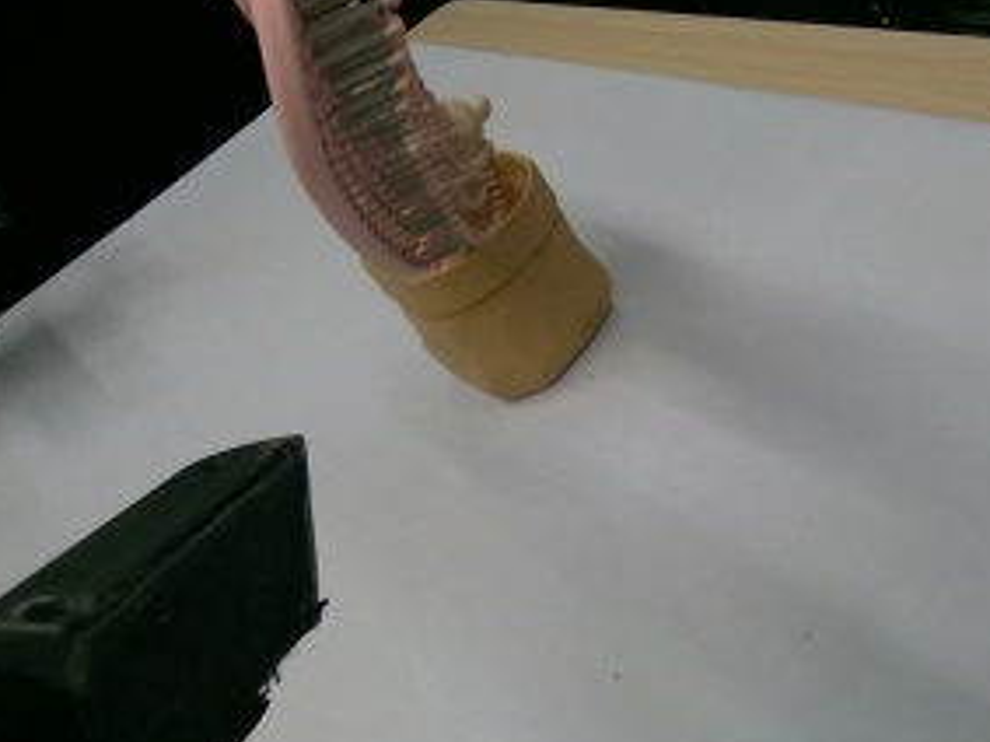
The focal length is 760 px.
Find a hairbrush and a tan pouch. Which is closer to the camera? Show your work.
Hairbrush: pixel (383, 183), depth ≈ 18.0 cm
Tan pouch: pixel (508, 309), depth ≈ 29.3 cm
Depths: 18.0 < 29.3
Answer: hairbrush
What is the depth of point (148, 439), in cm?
39.9
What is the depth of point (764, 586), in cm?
24.4
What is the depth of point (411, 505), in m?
0.312
